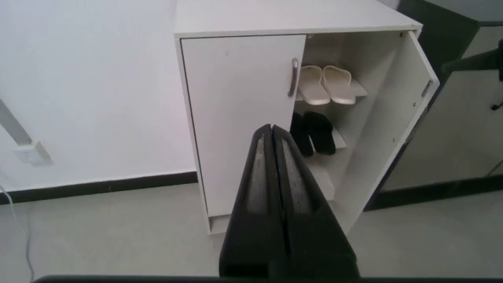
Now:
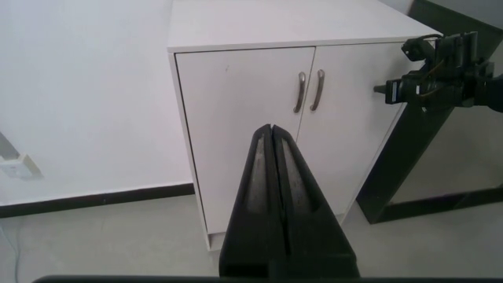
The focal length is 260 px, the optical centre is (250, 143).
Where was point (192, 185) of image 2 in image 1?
[195, 173]
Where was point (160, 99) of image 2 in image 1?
[165, 88]
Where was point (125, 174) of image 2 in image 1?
[130, 162]
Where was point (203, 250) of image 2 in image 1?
[204, 233]
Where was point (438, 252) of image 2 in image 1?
[428, 238]
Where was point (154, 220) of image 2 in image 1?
[157, 206]
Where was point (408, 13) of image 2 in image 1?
[396, 8]
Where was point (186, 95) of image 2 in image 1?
[190, 78]
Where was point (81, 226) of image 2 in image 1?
[88, 212]
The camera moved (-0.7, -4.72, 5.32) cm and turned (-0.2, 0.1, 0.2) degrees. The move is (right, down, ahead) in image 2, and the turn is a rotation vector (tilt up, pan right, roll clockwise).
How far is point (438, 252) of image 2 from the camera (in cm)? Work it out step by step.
In image 1: (428, 238)
Lens distortion: small
With the camera's turn undone = (428, 238) rotated by (0.2, -0.1, -0.2) degrees = (427, 236)
Disparity in y = 236 - 252 = -16 px
Pixels from centre = 236 - 143 = 93 px
Depth = (focal length · move down - pixels from centre · move ahead) / disparity = (260 · (-4.72) - 93 · 5.32) / (-16) = (-1227.2 - 494.76) / (-16) = -1721.96 / (-16) = 107.6 cm
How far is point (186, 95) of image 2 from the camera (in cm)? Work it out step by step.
In image 1: (190, 78)
Lens distortion: small
With the camera's turn undone = (190, 78) rotated by (0.2, -0.1, -0.2) degrees = (189, 77)
Disparity in y = 77 - 95 = -18 px
Pixels from centre = 77 - 143 = -66 px
Depth = (focal length · move down - pixels from centre · move ahead) / disparity = (260 · (-4.72) - (-66) · 5.32) / (-18) = (-1227.2 - (-351.12)) / (-18) = -876.08 / (-18) = 48.7 cm
